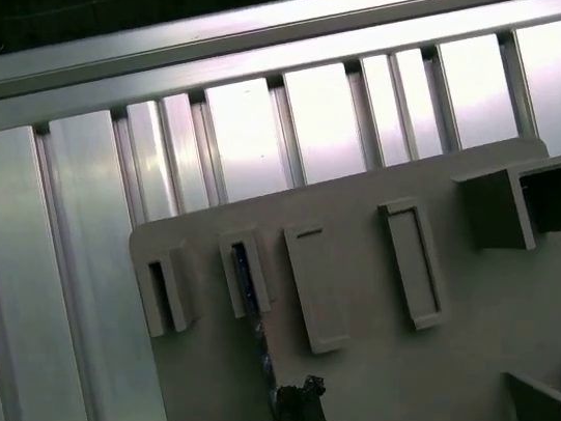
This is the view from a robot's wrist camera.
- Where along the depth axis is the surface at (x=410, y=0), counting from the camera? Use cm. Digits only.
= 21.1
- For this image, is the surface at (x=315, y=301) less than 10 cm away from the camera? Write 1 for yes and 0 for no.
= 0
- Check: the surface at (x=411, y=298) nearer than 10 cm to camera? Write 1 for yes and 0 for no.
= 0
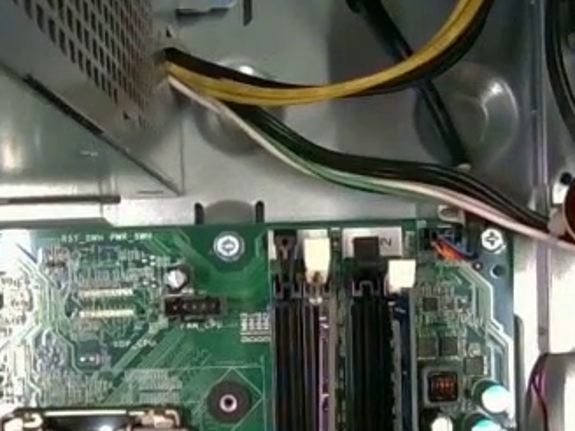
- Where along the depth axis is the surface at (x=169, y=205), counting from the camera? Use cm. Digits only.
= 20.2
- For this image, is the surface at (x=104, y=51) less than 5 cm away from the camera? Write 1 for yes and 0 for no.
= 0
- Check: the surface at (x=290, y=132) nearer than 10 cm to camera? Write 1 for yes and 0 for no.
= 0
